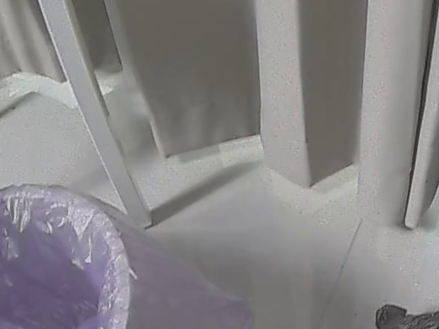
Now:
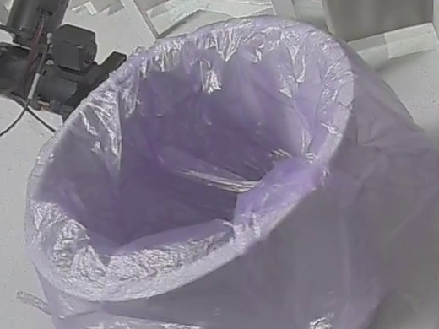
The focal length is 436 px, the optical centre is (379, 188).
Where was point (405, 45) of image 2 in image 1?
[236, 156]
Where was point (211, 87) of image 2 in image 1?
[9, 253]
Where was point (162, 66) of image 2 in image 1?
out of view
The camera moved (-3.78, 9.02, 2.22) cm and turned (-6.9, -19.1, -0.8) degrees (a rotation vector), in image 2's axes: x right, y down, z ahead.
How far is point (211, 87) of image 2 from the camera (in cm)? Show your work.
Match in image 1: (9, 253)
Lens distortion: too large to triangulate
Depth: about 33.3 cm
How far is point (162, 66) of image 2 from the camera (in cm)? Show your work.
Match in image 1: out of view, so can't triangulate
Depth: about 31.8 cm
